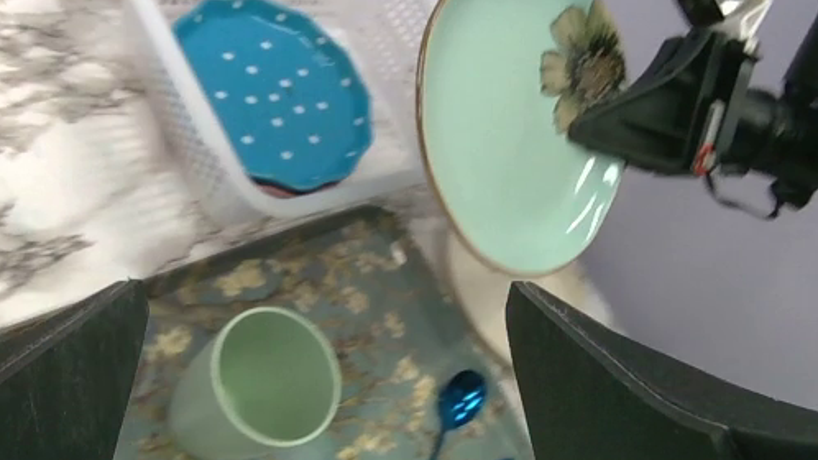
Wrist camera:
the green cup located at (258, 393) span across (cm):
7.4
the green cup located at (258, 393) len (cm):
10.3
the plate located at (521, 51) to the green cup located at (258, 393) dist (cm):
27.5
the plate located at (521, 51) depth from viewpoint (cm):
40.5
